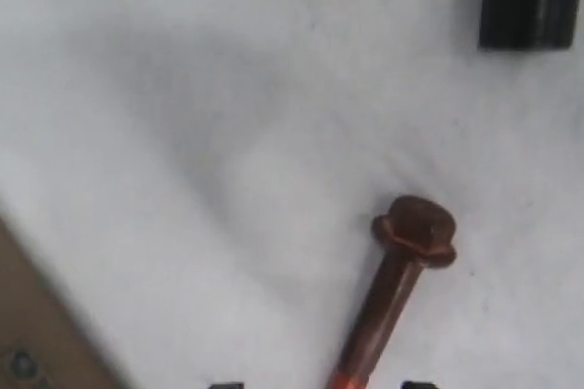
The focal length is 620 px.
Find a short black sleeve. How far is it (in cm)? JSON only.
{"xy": [528, 16], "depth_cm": 12.8}
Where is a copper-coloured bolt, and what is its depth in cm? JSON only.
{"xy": [394, 310], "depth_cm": 15.4}
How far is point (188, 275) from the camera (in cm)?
17.7
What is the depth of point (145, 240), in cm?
17.7
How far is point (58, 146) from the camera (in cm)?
17.4
